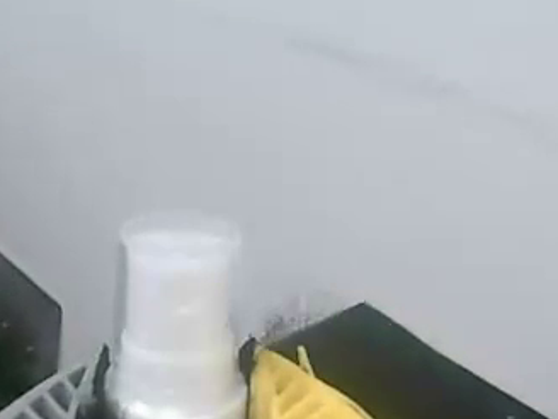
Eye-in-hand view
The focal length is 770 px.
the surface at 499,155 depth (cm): 68
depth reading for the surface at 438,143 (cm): 71
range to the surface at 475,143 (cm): 69
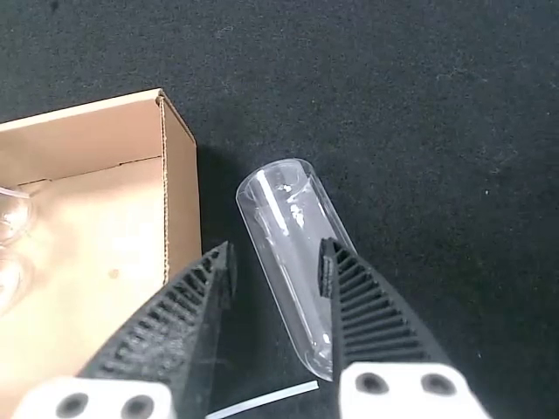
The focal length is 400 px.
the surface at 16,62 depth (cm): 32
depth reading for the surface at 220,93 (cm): 26
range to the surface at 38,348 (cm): 21
